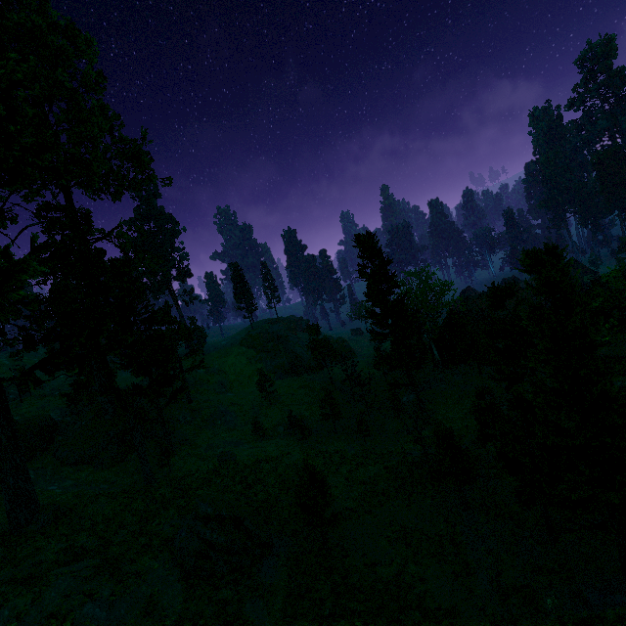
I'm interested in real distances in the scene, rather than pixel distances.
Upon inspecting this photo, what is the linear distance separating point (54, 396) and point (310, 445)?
139 feet

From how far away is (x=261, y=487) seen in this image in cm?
2948

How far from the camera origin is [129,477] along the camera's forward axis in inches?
1329

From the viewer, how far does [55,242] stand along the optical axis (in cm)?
3234

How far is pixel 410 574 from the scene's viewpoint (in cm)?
1830

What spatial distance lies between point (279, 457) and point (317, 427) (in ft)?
30.5

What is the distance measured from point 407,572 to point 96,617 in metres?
16.5

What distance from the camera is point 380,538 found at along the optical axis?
71.5 ft

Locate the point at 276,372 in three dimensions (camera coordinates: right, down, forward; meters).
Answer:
(-7.27, 11.73, 62.06)

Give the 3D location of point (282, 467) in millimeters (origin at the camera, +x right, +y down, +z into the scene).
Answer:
(-3261, 16304, 33125)

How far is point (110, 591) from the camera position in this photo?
54.5 ft

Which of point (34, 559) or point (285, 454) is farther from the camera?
point (285, 454)

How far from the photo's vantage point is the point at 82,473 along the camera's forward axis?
3459 cm

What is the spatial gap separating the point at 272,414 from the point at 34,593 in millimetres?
32824

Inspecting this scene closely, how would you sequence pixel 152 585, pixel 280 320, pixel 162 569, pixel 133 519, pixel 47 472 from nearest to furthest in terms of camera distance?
pixel 152 585
pixel 162 569
pixel 133 519
pixel 47 472
pixel 280 320

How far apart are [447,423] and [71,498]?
39.7 meters

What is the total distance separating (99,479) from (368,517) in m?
28.9

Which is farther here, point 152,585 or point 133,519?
point 133,519

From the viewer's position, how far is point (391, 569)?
62.3 feet

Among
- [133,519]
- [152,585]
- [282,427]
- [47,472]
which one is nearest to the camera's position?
[152,585]

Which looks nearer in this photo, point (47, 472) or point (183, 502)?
point (183, 502)

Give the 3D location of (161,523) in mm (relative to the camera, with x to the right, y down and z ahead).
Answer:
(-10516, 14668, 21781)

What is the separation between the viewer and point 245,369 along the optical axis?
62.0 m
